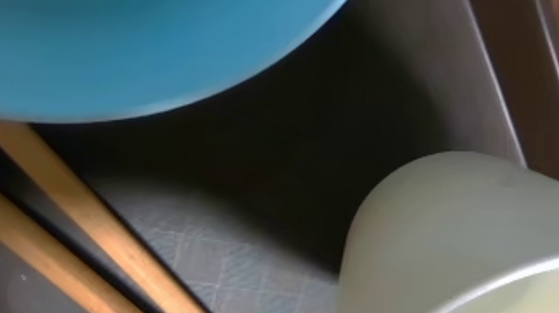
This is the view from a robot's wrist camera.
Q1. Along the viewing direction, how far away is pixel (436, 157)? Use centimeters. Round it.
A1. 16 centimeters

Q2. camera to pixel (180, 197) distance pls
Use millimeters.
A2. 145 millimeters

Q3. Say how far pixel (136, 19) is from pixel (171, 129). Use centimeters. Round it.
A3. 3 centimeters

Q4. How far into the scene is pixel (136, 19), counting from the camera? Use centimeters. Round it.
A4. 12 centimeters

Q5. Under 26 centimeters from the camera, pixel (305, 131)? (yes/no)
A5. yes

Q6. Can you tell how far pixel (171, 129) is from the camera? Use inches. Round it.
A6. 6 inches

